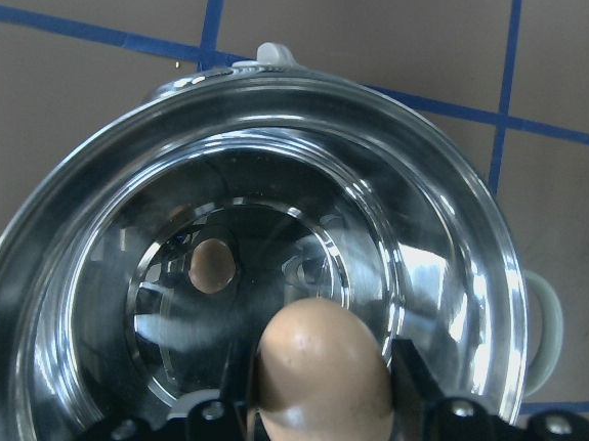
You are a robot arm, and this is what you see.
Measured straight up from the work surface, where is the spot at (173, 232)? It's 4.1 cm up.
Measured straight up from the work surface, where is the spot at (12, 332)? Its height is 12.4 cm.
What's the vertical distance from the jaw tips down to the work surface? The tips are 16.7 cm up.
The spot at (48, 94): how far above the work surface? It's 0.0 cm up.
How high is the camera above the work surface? The camera is at 31.4 cm.
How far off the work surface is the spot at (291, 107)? It's 12.1 cm up.
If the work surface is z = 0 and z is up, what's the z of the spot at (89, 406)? Its height is 6.3 cm.
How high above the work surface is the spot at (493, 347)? Its height is 12.2 cm.
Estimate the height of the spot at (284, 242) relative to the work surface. It's 3.9 cm up.
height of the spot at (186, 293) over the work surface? Its height is 3.8 cm.
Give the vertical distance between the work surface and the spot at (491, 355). It's 12.1 cm up.
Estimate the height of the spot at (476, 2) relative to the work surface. It's 0.0 cm up.
